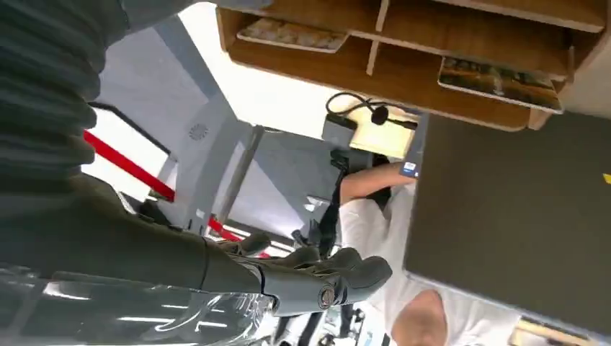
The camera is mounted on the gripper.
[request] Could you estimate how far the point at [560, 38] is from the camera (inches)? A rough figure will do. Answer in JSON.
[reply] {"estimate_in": 7}
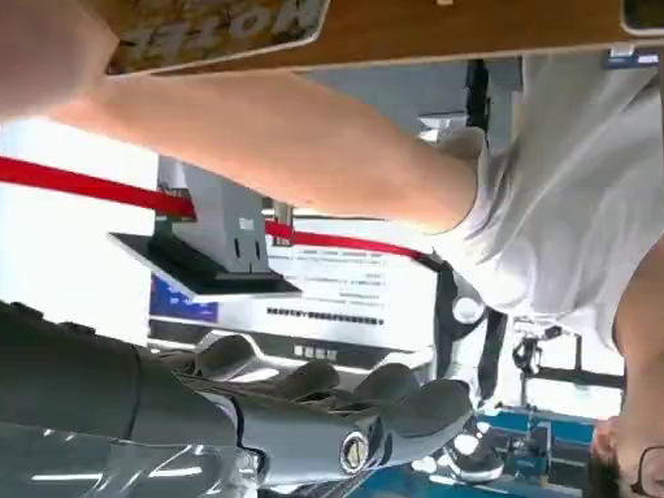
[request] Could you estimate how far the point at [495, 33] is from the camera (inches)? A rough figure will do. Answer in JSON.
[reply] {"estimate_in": 6}
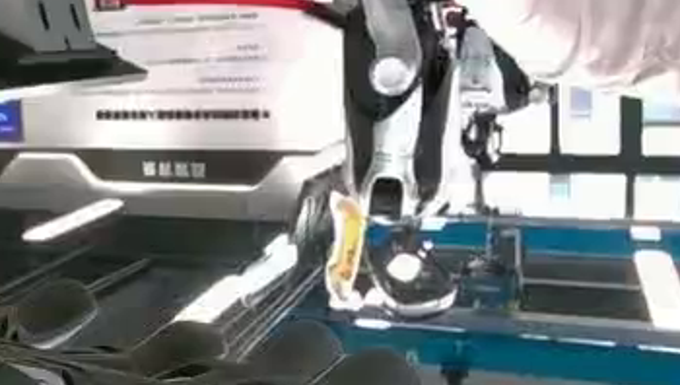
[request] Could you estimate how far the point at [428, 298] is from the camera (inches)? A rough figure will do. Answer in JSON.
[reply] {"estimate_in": 90}
